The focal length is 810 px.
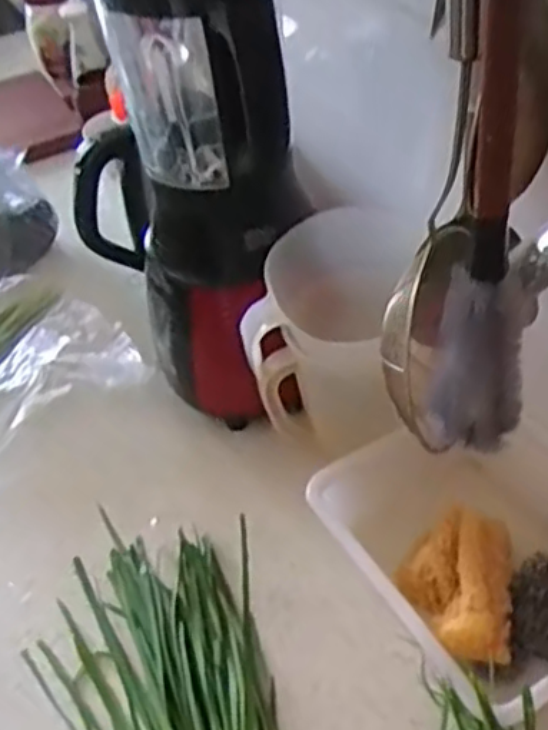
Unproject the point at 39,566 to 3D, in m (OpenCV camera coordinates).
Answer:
(-0.213, 0.184, 0.754)

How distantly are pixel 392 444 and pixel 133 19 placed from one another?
0.414 meters

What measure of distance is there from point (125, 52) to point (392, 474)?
1.401 ft

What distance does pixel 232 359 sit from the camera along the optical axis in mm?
800

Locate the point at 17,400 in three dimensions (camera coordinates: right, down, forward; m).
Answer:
(-0.268, 0.037, 0.873)

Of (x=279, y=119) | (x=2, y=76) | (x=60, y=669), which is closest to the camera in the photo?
(x=279, y=119)

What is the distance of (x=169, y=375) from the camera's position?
34.08 inches

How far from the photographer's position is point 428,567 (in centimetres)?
65.1

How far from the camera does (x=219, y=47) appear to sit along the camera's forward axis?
583 millimetres

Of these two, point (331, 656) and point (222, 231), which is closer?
point (331, 656)

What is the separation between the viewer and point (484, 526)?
668 millimetres

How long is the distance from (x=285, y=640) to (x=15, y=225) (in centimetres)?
68.2

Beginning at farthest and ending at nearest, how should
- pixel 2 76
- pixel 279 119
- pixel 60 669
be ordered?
pixel 2 76
pixel 60 669
pixel 279 119

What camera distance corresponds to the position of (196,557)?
73.9cm

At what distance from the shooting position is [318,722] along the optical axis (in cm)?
63.4

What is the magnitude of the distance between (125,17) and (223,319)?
0.895ft

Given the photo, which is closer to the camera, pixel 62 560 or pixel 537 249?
pixel 537 249

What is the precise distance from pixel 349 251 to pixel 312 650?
36.5cm

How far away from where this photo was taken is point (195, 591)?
715mm

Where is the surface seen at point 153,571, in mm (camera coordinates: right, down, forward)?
(-107, 186, 735)

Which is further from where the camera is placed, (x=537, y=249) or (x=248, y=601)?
(x=248, y=601)

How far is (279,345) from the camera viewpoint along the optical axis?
0.722m

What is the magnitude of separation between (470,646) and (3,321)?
25.81 inches
